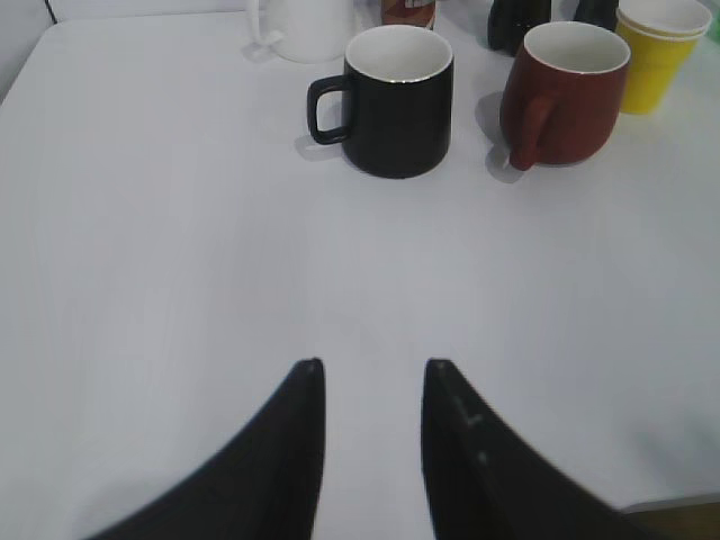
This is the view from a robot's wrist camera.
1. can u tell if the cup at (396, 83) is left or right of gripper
right
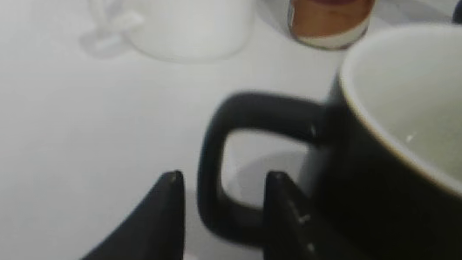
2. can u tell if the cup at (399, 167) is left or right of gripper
right
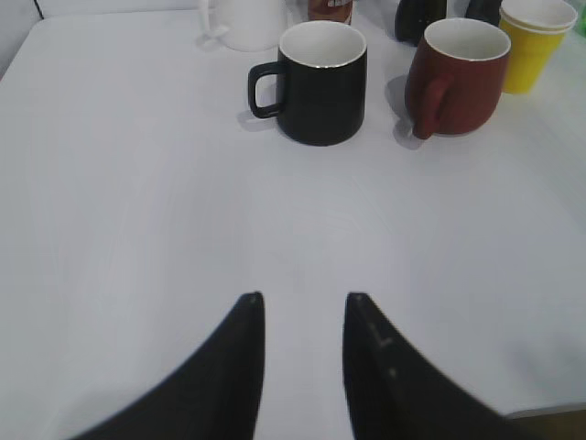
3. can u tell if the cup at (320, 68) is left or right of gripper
right
